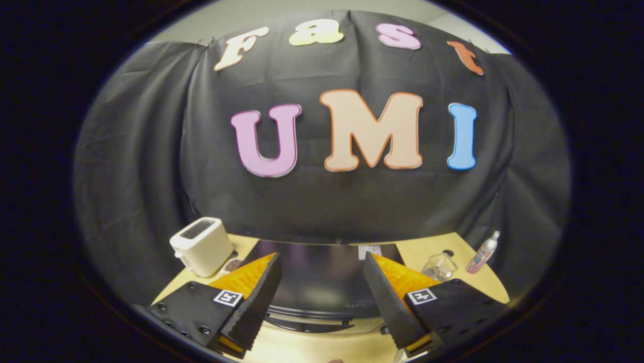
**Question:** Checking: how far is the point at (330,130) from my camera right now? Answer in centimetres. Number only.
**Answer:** 56.4

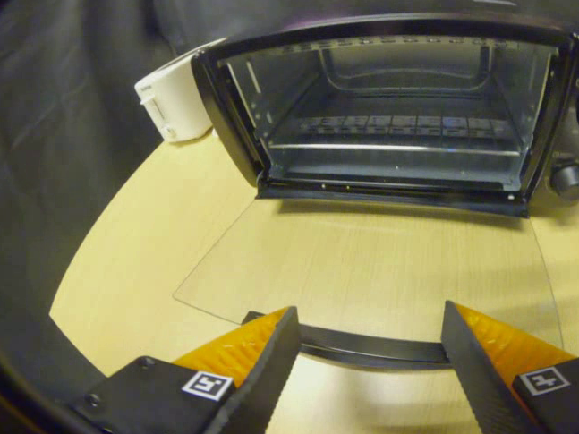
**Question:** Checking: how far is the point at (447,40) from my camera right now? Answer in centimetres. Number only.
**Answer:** 12.2

